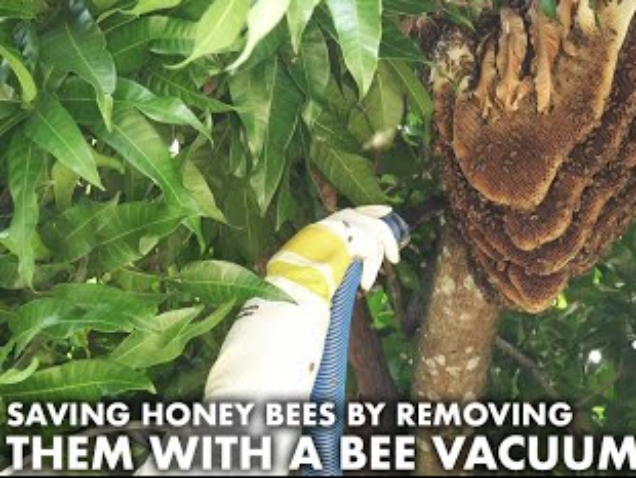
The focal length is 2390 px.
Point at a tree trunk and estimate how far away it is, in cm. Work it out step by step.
Pixel: (452, 341)
Opposite edges: (435, 474), (456, 230)
Size in the image = sqrt((456 - 435)^2 + (474 - 230)^2) = 245 px
True size ≈ 42.1 cm
Distance from the camera = focal length * true size / size in the image = 2390 * 42.1 / 245 = 410.7 cm
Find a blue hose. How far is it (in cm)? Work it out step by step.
Pixel: (341, 360)
Opposite edges: (312, 474), (388, 214)
Size in the image = sqrt((388 - 312)^2 + (474 - 214)^2) = 271 px
True size ≈ 40.8 cm
Distance from the camera = focal length * true size / size in the image = 2390 * 40.8 / 271 = 359.8 cm
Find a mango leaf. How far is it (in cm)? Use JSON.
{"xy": [358, 15], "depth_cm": 296.0}
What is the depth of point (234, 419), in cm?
343.6
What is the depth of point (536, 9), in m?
3.774
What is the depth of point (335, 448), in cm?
342.4
